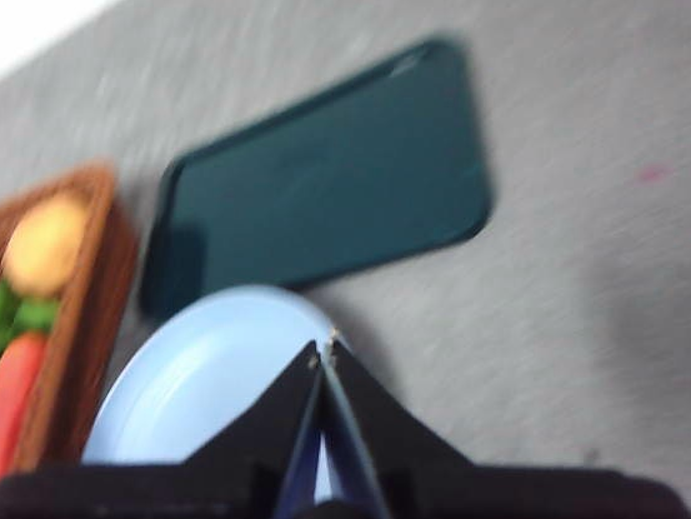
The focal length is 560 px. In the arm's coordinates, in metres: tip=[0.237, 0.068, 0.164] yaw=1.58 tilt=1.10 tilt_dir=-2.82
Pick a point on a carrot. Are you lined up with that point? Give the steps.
Carrot: at (5, 413)
Where the gripper would land if lowered straight down: (515, 513)
Error right in the image ≈ -0.312 m
Error up in the image ≈ 0.085 m
Image right, in the arm's axes = (cos(yaw), sin(yaw)) = (cos(1.58), sin(1.58)) = (-0.009, 1.000)
Image up, in the arm's axes = (-sin(yaw), cos(yaw)) = (-1.000, -0.009)
Move = error right · image right + error up · image up = -0.312 · (-0.009, 1.000) + 0.085 · (-1.000, -0.009) = (-0.082, -0.313) m
New position = tip + move = (0.237, 0.068) + (-0.082, -0.313) = (0.155, -0.245) m
Distance to move = √((-0.082)² + (-0.313)²) = 0.324 m
Lined up (within 0.02 m)? 0.324 ≥ 0.02, so no
